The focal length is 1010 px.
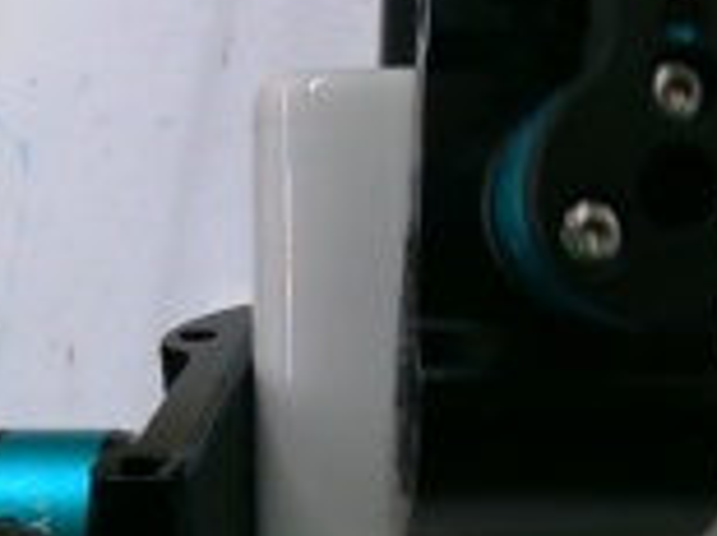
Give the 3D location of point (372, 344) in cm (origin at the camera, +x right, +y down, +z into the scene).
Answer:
(0.1, 0.7, 8.8)

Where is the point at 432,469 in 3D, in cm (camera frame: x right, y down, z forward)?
(0.6, 1.6, 8.0)

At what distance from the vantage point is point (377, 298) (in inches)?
3.47

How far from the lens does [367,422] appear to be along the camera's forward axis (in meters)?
0.087

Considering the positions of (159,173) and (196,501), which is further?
(159,173)

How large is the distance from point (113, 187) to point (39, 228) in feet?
0.087

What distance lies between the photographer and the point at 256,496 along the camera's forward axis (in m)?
0.090

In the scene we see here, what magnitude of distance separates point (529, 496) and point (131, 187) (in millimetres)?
250

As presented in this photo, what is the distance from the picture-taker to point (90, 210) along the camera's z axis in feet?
1.032

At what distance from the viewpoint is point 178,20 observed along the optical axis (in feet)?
1.097

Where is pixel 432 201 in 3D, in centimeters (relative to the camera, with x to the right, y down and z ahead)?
(0.6, -0.5, 8.3)

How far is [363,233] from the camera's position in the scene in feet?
0.290

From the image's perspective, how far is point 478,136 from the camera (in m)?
0.083

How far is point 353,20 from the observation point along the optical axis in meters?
0.314

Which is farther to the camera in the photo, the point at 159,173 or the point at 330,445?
the point at 159,173

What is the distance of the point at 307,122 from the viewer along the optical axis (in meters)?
0.088

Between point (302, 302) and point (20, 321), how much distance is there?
238 mm

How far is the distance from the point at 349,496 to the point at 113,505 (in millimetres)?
23

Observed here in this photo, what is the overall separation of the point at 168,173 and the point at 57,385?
0.071 metres

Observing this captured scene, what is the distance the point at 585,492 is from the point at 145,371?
0.721ft
